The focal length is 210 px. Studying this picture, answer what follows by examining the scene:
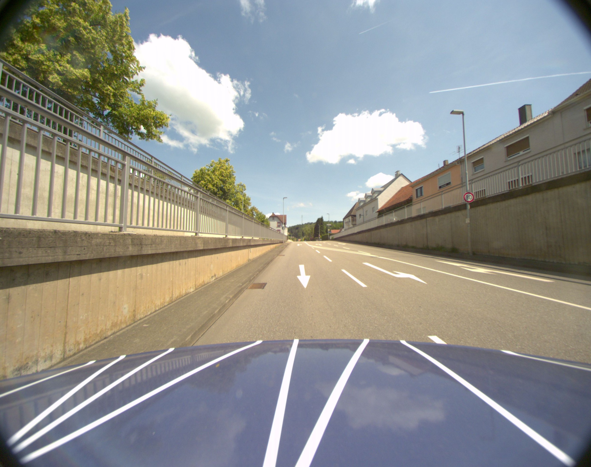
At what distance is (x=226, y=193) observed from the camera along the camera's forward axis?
846 inches

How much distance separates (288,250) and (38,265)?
798 inches

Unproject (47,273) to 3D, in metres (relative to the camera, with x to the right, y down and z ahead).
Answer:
(-2.56, 0.39, 2.13)

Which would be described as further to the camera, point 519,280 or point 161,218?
point 519,280

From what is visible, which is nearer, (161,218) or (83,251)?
(83,251)

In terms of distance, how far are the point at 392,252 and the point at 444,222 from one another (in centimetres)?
412

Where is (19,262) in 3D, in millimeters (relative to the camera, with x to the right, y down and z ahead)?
(-2571, 251, 1924)

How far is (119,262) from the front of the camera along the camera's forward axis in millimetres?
2998

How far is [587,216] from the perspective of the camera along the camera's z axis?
710 centimetres

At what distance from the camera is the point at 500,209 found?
398 inches

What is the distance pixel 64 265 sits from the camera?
2.29 meters

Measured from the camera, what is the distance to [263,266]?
10.5 metres

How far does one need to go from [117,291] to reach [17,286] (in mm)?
1199

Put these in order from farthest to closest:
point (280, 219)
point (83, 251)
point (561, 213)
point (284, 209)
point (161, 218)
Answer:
point (280, 219) > point (284, 209) > point (561, 213) > point (161, 218) > point (83, 251)

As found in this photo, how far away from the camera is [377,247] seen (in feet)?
73.2

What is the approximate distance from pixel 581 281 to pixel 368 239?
2282 cm

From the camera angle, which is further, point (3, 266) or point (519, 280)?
point (519, 280)

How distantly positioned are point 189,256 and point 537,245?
514 inches

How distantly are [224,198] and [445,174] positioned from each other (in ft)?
82.5

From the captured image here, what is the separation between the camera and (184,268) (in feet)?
16.1

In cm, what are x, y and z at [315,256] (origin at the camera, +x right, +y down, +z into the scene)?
(140, 156, 1569)

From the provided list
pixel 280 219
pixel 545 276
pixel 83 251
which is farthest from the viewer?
pixel 280 219

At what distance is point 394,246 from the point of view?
21230mm
